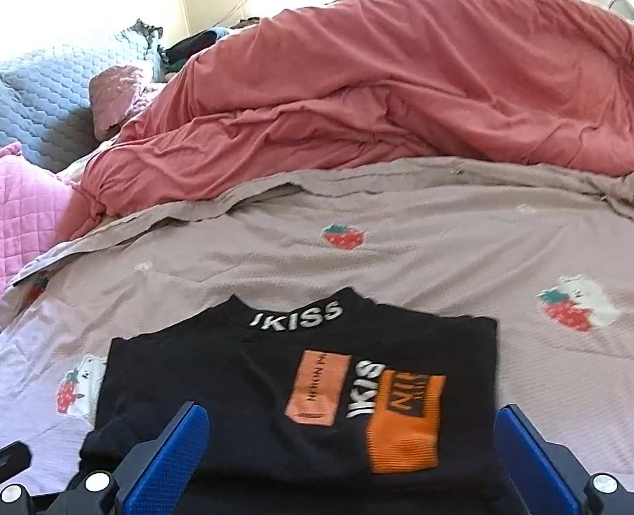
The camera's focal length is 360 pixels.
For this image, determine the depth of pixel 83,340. 39.9 centimeters
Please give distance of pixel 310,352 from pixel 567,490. 26.6 centimeters
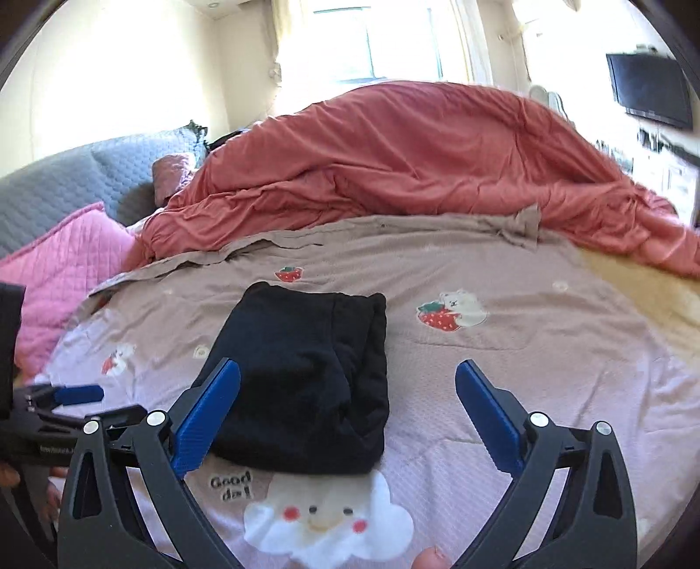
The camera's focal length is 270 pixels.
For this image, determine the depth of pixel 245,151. 63.5 centimeters
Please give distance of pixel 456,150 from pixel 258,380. 70.3 centimeters
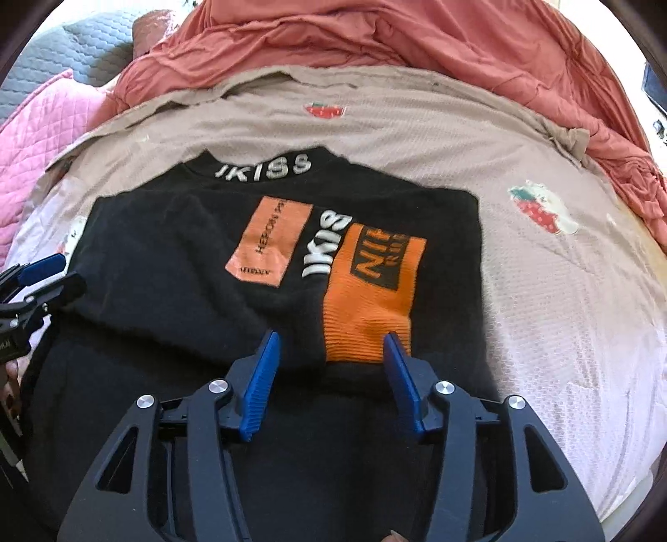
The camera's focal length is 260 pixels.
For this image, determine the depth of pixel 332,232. 16.9 centimeters
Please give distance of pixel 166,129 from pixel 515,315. 50.8 centimeters
